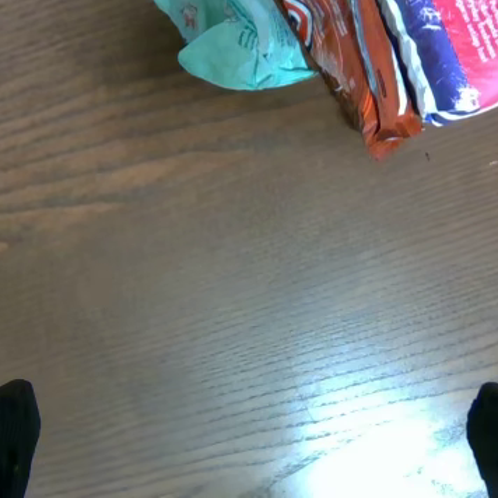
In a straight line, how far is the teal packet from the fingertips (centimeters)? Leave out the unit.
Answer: 18.0
